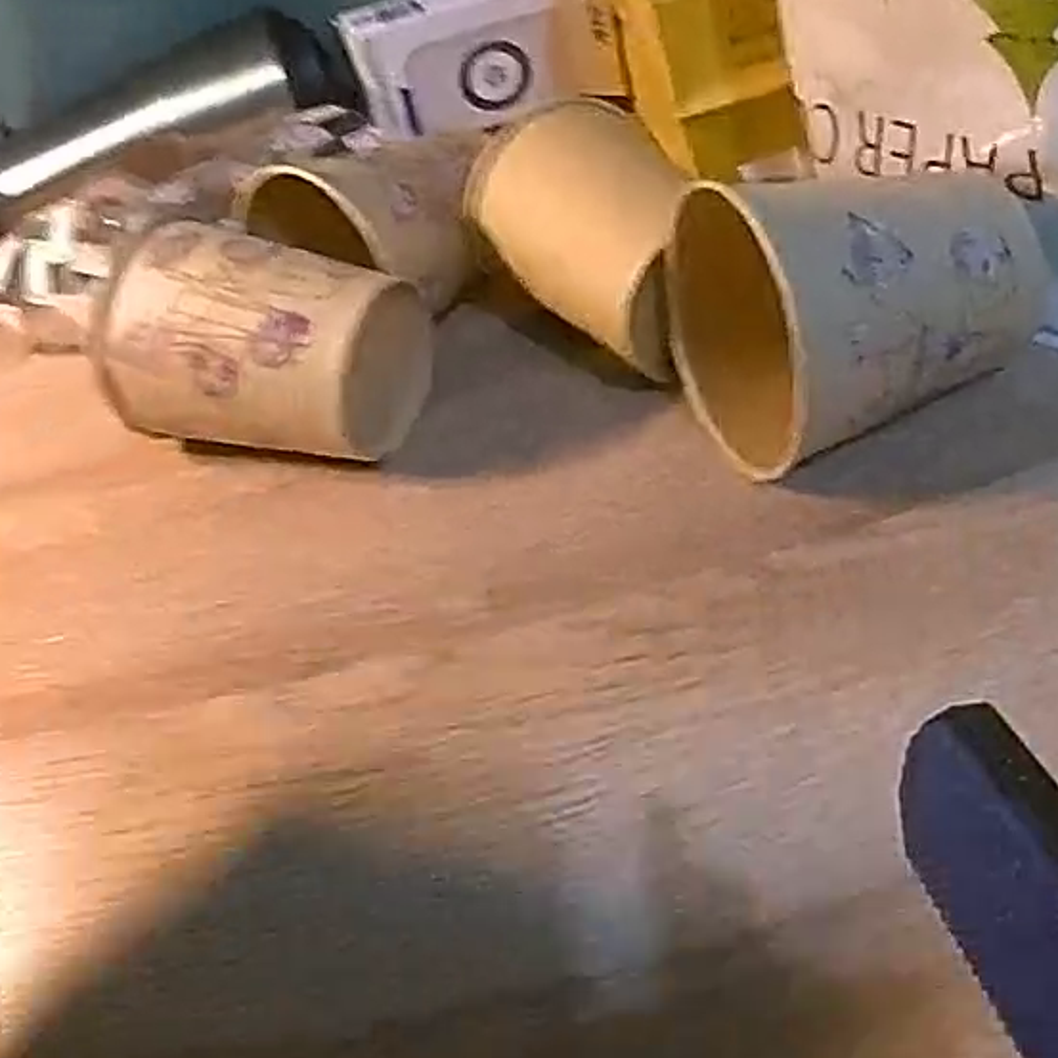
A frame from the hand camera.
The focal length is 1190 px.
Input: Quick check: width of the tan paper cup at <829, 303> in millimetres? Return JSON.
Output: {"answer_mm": 60}
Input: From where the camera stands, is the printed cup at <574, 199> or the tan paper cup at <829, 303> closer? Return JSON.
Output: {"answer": "tan paper cup"}
